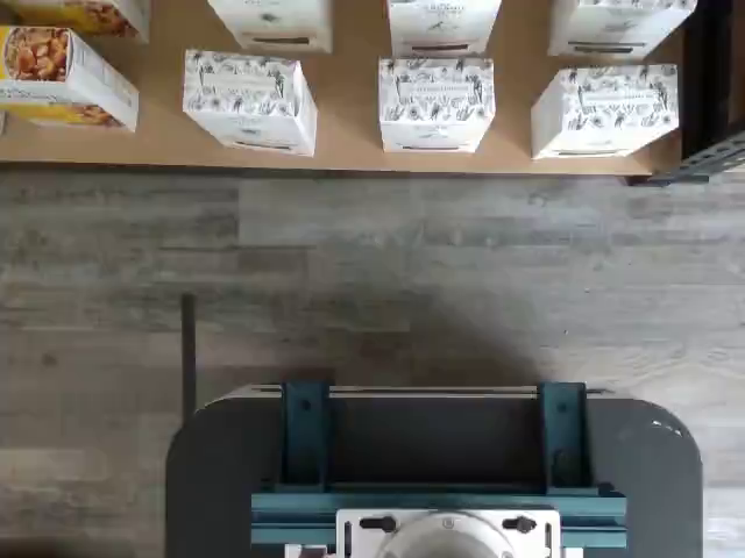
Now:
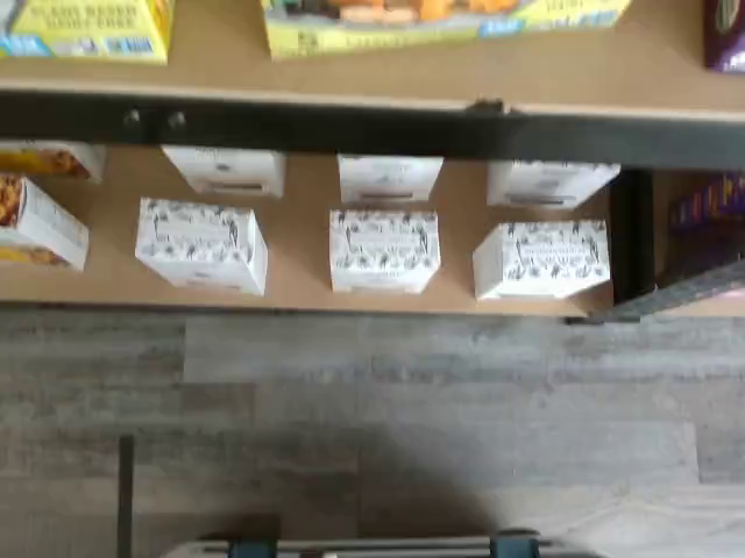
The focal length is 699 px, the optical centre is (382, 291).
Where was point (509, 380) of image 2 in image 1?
[565, 243]
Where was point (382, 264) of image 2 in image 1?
[433, 115]
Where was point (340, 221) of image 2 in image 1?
[389, 70]
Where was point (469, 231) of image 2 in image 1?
[528, 84]
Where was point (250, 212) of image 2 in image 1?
[296, 63]
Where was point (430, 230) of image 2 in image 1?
[485, 79]
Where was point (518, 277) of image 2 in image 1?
[579, 127]
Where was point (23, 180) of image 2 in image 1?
[69, 32]
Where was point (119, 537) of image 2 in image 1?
[186, 388]
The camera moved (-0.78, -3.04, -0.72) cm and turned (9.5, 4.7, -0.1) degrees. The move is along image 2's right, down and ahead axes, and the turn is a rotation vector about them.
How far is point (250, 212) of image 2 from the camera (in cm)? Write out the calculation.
In image 1: (296, 63)
Lens distortion: small
Without the rotation = (296, 63) rotated by (-9.5, -4.7, 0.1) degrees = (242, 183)
Disparity in y = 183 - 212 = -29 px
Pixels from centre = 183 - 291 = -108 px
Depth = (focal length * move down - pixels from centre * move ahead) / disparity = (699 * (-3.04) - (-108) * (-0.72)) / (-29) = (-2124.96 - 77.76) / (-29) = -2202.72 / (-29) = 76.0 cm
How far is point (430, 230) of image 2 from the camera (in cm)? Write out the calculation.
In image 1: (485, 79)
Lens distortion: small
Without the rotation = (485, 79) rotated by (-9.5, -4.7, 0.1) degrees = (425, 202)
Disparity in y = 202 - 230 = -28 px
Pixels from centre = 202 - 291 = -89 px
Depth = (focal length * move down - pixels from centre * move ahead) / disparity = (699 * (-3.04) - (-89) * (-0.72)) / (-28) = (-2124.96 - 64.08) / (-28) = -2189.04 / (-28) = 78.2 cm
